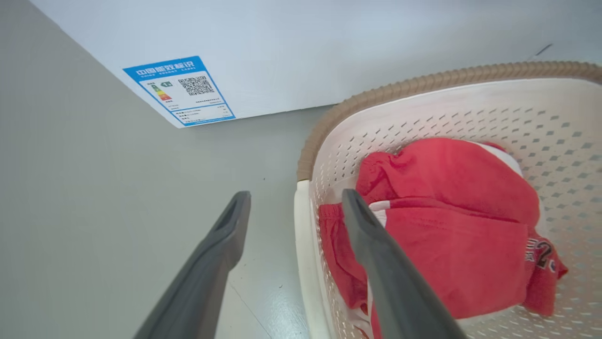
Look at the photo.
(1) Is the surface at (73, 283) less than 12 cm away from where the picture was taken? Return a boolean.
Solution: false
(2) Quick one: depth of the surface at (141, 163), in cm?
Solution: Close to 30.6 cm.
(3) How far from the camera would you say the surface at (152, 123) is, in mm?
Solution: I'd say 322 mm.
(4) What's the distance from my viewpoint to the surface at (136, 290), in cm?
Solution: It's 26.0 cm away.
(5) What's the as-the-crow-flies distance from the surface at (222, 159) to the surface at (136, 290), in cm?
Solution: About 18.2 cm.
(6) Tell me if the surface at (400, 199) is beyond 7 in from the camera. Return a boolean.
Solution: true
